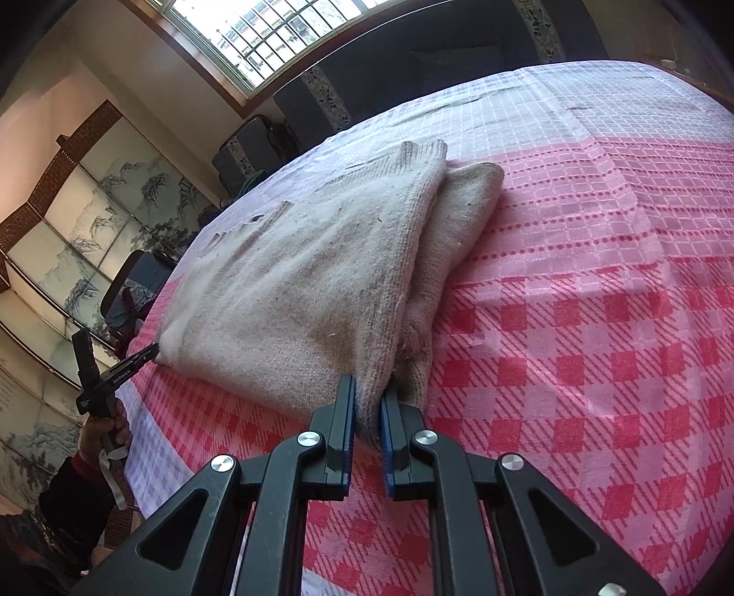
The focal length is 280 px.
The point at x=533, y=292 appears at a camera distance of 0.120 meters.
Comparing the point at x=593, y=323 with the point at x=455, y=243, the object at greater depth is the point at x=455, y=243.
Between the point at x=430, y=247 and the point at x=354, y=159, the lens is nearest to the point at x=430, y=247.
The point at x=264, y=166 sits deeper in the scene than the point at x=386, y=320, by 1.355 meters.
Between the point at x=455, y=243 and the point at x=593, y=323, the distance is 0.084 meters.
